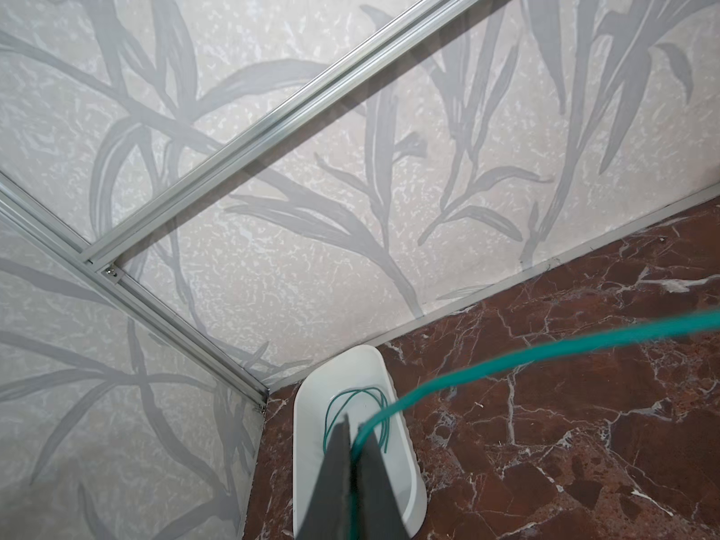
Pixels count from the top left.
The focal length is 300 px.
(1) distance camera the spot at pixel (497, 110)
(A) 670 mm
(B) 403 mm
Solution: (B) 403 mm
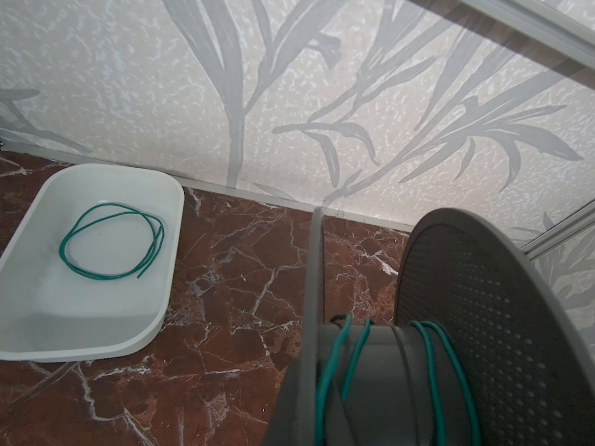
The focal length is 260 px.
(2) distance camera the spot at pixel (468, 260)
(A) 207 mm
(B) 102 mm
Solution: (B) 102 mm
